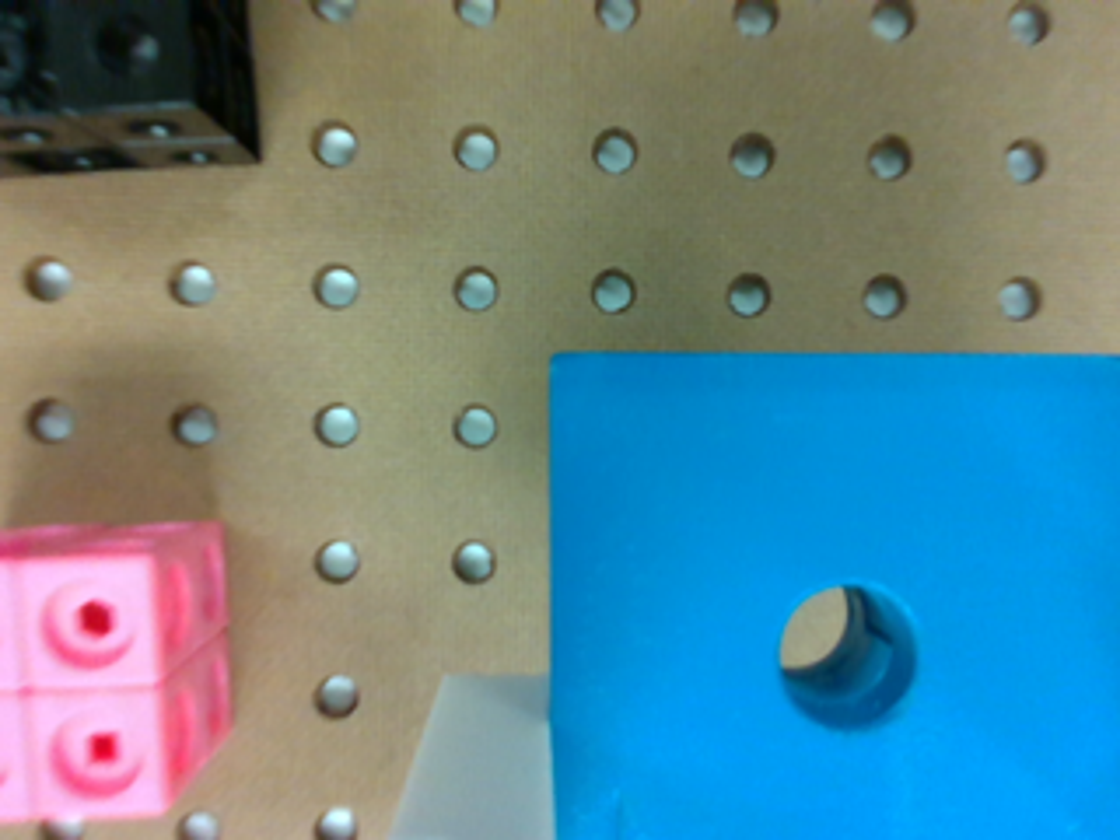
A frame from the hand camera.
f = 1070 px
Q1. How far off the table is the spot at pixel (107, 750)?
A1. Relative to the table, the height of the spot at pixel (107, 750) is 3.2cm.

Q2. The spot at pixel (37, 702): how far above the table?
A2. Measured up from the table, the spot at pixel (37, 702) is at 3.6cm.

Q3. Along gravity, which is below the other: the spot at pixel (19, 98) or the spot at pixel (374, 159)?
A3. Of the spot at pixel (19, 98) and the spot at pixel (374, 159), the spot at pixel (374, 159) is lower.

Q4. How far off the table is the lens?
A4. The lens's height over the table is 19.2cm.

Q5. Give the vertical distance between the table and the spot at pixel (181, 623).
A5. Relative to the table, the height of the spot at pixel (181, 623) is 2.4cm.

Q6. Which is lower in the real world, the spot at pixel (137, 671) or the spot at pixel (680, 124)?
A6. Of the spot at pixel (137, 671) and the spot at pixel (680, 124), the spot at pixel (680, 124) is lower.

